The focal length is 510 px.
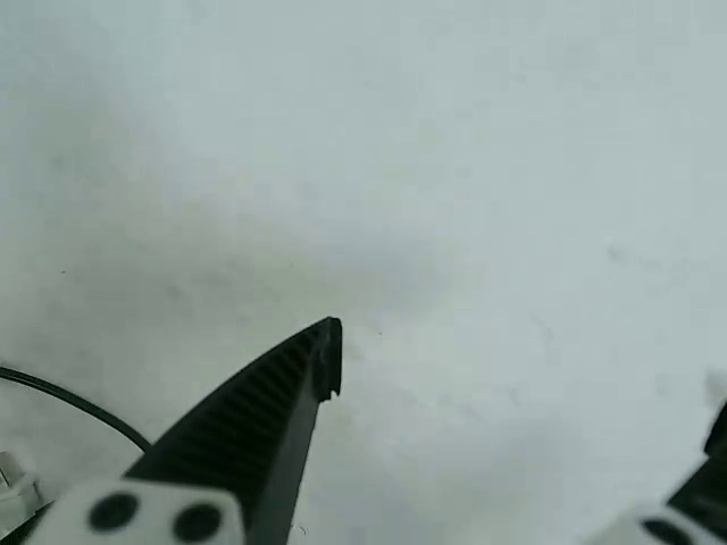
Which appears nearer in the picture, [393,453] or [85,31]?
[85,31]

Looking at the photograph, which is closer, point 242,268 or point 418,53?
point 418,53

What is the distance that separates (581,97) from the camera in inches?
7.20

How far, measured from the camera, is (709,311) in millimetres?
198

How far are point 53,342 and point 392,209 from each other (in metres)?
0.163

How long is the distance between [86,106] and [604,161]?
0.199m

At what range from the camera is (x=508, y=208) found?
19.5 cm

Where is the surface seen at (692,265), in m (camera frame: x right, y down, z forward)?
(0.120, -0.003, 0.194)

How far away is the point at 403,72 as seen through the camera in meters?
0.186

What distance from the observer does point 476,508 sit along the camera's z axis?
0.232 m

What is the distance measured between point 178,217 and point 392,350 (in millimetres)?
103

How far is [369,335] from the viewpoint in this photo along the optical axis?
21.4 cm

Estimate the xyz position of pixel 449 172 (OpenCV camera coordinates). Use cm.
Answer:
(2.8, -3.8, 19.4)

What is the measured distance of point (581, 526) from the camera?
0.229m

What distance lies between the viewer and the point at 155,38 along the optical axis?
19.2 cm

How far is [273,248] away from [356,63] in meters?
0.078

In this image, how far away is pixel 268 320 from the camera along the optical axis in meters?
0.217

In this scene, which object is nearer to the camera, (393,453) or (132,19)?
(132,19)

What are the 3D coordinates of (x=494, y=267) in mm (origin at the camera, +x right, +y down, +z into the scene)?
(47, -2, 202)

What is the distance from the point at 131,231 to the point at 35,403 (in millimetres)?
101

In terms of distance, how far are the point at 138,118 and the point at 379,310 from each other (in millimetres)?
121
